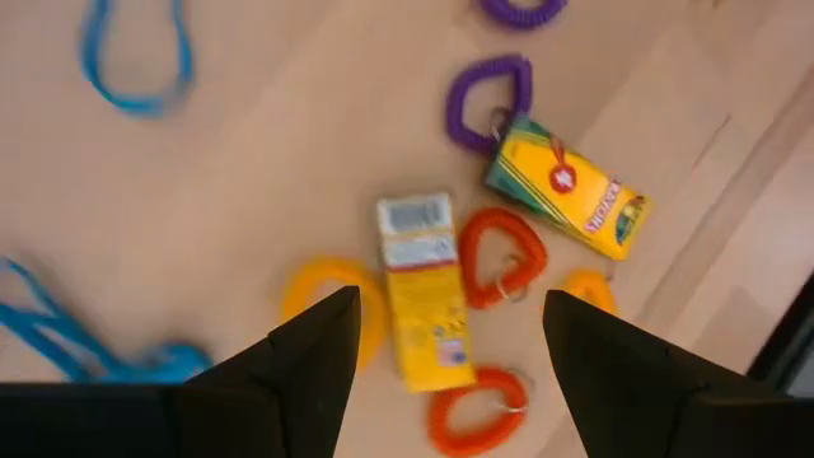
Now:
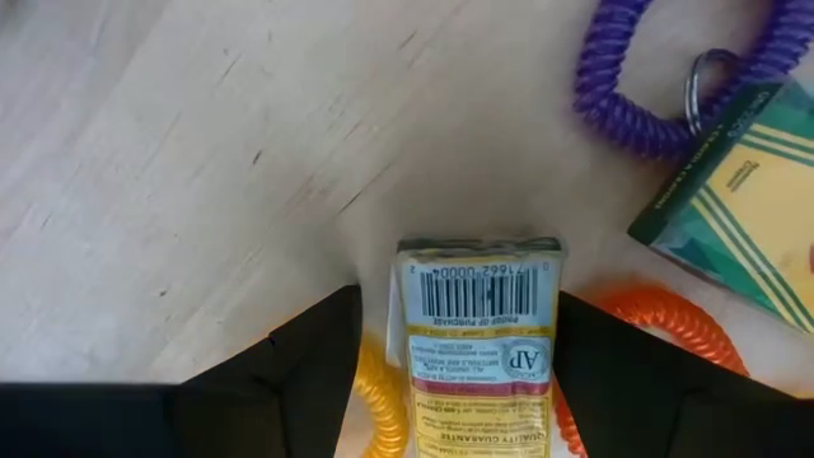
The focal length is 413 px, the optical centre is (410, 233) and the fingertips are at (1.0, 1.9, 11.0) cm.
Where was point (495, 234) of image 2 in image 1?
[420, 190]
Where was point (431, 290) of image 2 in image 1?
[395, 214]
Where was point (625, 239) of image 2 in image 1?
[478, 189]
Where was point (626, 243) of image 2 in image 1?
[479, 191]
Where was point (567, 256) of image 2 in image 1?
[455, 199]
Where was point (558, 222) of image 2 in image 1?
[448, 183]
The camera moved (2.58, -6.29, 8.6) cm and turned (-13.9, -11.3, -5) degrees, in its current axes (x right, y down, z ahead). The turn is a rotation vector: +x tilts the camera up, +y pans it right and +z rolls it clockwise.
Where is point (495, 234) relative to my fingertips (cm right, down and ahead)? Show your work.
Match in image 1: (420, 190)
Lens distortion: small
Without the rotation = (420, 190) rotated by (13.9, 11.3, 5) degrees = (515, 86)
Disparity in y = 86 - 234 = -148 px
Pixels from centre = 86 - 233 = -147 px
Depth = (focal length * move down - pixels from centre * move ahead) / disparity = (413 * (-6.29) - (-147) * 8.6) / (-148) = (-2597.77 - (-1264.2)) / (-148) = -1333.57 / (-148) = 9.0 cm
Right of the camera = (x - centre x) * depth / focal length = (495 - 410) * 9.0 / 413 = 1.9 cm
Down from the camera = (y - centre y) * depth / focal length = (234 - 233) * 9.0 / 413 = 0.0 cm
Offset = (right, down, depth) - fingertips = (1.9, 0.0, 9.0) - (1.0, 1.9, 11.0) = (0.9, -1.9, -2.0) cm
Would the fingertips close on that exact spot? no
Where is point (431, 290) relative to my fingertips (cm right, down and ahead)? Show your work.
Match in image 1: (395, 214)
Lens distortion: small
Without the rotation = (395, 214) rotated by (13.9, 11.3, 5) degrees = (485, 112)
Disparity in y = 112 - 290 = -178 px
Pixels from centre = 112 - 233 = -121 px
Depth = (focal length * move down - pixels from centre * move ahead) / disparity = (413 * (-6.29) - (-121) * 8.6) / (-178) = (-2597.77 - (-1040.6)) / (-178) = -1557.17 / (-178) = 8.7 cm
Right of the camera = (x - centre x) * depth / focal length = (431 - 410) * 8.7 / 413 = 0.4 cm
Down from the camera = (y - centre y) * depth / focal length = (290 - 233) * 8.7 / 413 = 1.2 cm
Offset = (right, down, depth) - fingertips = (0.4, 1.2, 8.7) - (1.0, 1.9, 11.0) = (-0.6, -0.7, -2.3) cm
Would the fingertips close on that exact spot? maybe
